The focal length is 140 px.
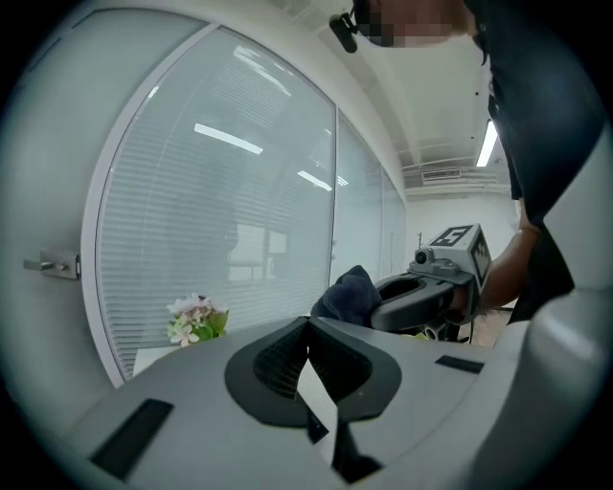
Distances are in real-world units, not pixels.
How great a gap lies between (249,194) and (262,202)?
0.065 meters

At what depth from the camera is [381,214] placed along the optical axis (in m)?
1.576

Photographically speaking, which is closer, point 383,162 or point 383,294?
point 383,294

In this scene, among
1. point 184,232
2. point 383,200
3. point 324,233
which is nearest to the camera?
point 184,232

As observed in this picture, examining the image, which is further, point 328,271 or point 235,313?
point 328,271

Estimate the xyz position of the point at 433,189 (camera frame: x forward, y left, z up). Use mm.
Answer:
(2340, -2680, 1204)

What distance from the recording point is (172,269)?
0.357m

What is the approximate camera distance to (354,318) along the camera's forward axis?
12.2cm

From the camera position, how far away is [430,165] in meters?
2.309

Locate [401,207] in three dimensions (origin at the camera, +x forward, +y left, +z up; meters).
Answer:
(2.404, -1.821, 0.758)

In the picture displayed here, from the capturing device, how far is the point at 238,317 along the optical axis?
0.513 m

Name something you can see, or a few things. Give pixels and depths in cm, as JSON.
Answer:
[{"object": "cloth", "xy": [348, 291], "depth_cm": 12.1}]

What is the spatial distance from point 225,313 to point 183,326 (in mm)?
135

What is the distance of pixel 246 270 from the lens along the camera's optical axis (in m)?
0.540

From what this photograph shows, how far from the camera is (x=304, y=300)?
757mm

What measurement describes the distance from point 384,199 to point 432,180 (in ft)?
6.584

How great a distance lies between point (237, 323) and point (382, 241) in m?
1.652

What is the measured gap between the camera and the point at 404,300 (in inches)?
4.74
